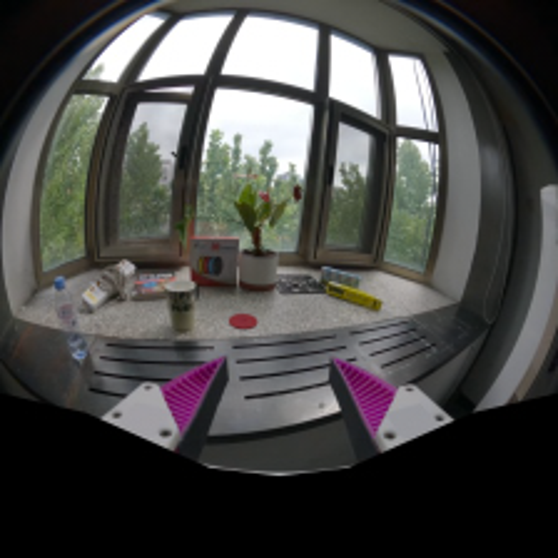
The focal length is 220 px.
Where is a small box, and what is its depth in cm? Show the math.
Position in the image: (212, 262)
Edge pixels: (190, 261), (235, 261)
Span in the image = 235 − 190 = 45 px
Actual span ≈ 19.4 cm
Distance from the camera = focal length × actual span ÷ span in the image = 220 × 19.4 ÷ 45 = 94.8 cm
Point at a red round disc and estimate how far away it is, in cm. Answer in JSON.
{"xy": [240, 320], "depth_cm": 67.9}
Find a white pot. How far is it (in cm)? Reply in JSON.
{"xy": [257, 272], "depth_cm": 89.5}
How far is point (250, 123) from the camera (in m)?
1.018
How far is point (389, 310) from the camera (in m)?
0.866
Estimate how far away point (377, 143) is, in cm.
124.1
